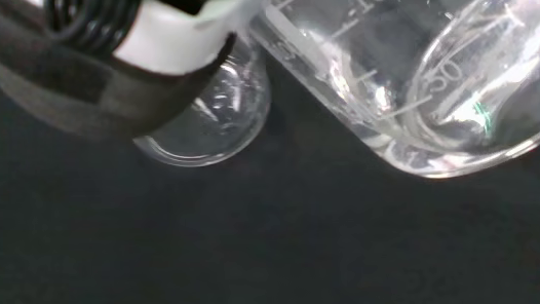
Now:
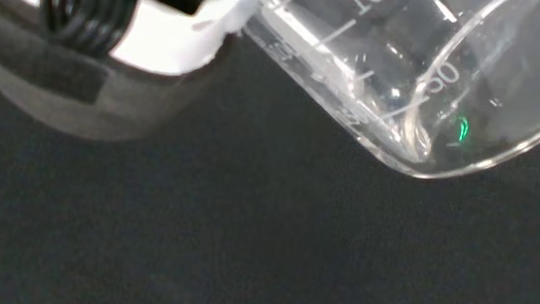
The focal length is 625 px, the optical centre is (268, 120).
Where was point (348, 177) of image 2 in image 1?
[427, 247]
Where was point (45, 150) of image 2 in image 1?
[134, 262]
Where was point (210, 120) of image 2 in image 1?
[280, 212]
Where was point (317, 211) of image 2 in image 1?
[400, 287]
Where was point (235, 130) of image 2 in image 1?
[305, 218]
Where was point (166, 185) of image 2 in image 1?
[245, 280]
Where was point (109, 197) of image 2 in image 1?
[193, 299]
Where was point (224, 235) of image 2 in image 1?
out of view
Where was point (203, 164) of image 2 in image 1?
[278, 255]
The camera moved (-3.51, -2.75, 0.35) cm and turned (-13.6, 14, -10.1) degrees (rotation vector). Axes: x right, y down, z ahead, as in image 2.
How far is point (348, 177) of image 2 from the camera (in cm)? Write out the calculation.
In image 1: (427, 247)
Lens distortion: small
Corrected for the turn = (427, 247) rotated by (13.6, -14, 10.1) degrees = (259, 107)
Disparity in x = 259 - 348 = -89 px
Pixels from centre = 259 - 268 = -9 px
Depth = (focal length × move right - pixels from centre × move ahead) / disparity = (625 × (-3.51) - (-9) × 0.35) / (-89) = (-2193.75 - (-3.15)) / (-89) = -2190.6 / (-89) = 24.6 cm
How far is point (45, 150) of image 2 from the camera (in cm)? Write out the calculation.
In image 1: (134, 262)
Lens distortion: small
Corrected for the turn = (134, 262) rotated by (13.6, -14, 10.1) degrees = (-45, 76)
Disparity in x = -45 - 45 = -90 px
Pixels from centre = -45 - 268 = -313 px
Depth = (focal length × move right - pixels from centre × move ahead) / disparity = (625 × (-3.51) - (-313) × 0.35) / (-90) = (-2193.75 - (-109.55)) / (-90) = -2084.2 / (-90) = 23.2 cm
